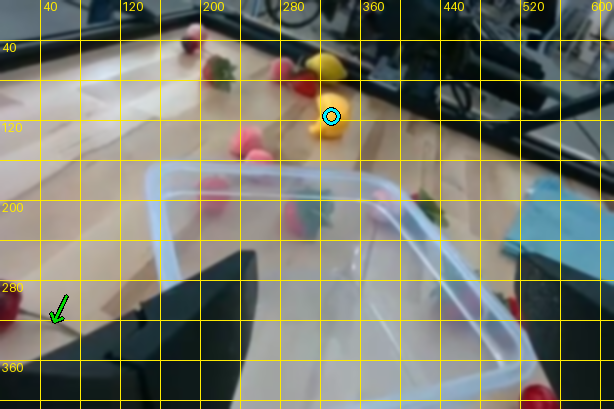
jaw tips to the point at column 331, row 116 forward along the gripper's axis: 44 centimetres
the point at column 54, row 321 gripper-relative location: left: 17 centimetres; down: 9 centimetres; forward: 11 centimetres
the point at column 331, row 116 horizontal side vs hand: left
